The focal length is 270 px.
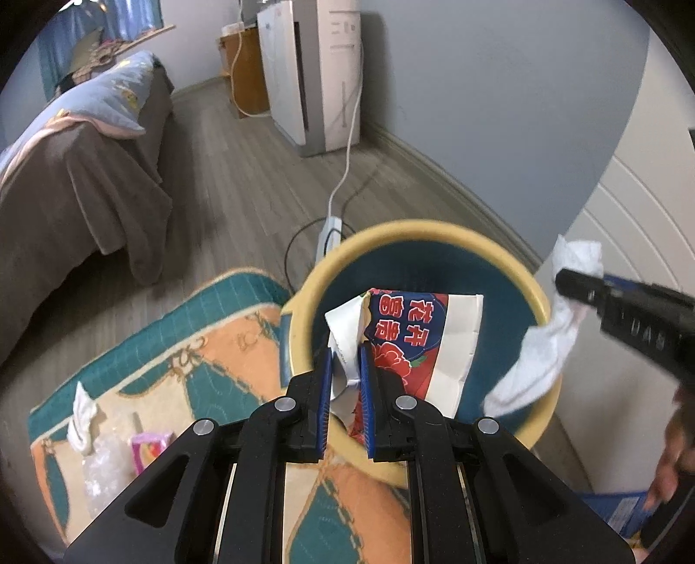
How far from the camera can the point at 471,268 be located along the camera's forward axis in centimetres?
29.0

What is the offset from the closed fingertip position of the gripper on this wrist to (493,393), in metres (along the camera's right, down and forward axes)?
(0.090, 0.031, 0.008)

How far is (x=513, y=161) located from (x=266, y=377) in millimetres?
607

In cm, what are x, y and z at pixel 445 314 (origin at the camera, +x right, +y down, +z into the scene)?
(4.7, 1.3, 12.2)

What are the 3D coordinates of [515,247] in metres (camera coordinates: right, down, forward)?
(0.402, -0.095, 0.549)

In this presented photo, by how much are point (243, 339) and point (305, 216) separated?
19.45 inches

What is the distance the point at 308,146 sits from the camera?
814mm

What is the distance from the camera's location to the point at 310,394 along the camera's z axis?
0.083 metres

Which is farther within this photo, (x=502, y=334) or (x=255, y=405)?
(x=502, y=334)

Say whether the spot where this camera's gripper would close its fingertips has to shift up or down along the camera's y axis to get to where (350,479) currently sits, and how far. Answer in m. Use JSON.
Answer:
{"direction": "down", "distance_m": 0.115}

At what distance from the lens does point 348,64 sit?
2.020 feet

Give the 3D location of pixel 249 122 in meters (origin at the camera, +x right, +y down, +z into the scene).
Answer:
(-0.487, -0.812, 1.082)

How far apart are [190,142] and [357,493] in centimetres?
146.6

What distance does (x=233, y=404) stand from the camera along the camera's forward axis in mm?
203

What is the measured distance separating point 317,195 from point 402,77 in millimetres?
450

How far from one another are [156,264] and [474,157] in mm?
859

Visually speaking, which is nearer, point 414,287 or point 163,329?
point 163,329

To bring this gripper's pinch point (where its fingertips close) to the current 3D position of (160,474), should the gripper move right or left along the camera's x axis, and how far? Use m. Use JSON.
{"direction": "left", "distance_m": 0.046}

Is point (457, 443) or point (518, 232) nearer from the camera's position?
point (457, 443)

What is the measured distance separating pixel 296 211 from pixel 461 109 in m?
0.505

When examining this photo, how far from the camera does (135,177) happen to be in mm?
470

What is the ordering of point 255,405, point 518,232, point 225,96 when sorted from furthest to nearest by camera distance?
point 225,96, point 518,232, point 255,405

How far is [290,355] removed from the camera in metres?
0.200

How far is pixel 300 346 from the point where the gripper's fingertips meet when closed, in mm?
83

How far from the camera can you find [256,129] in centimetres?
102.1

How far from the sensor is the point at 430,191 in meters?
0.734

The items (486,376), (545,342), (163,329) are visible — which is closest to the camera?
(545,342)
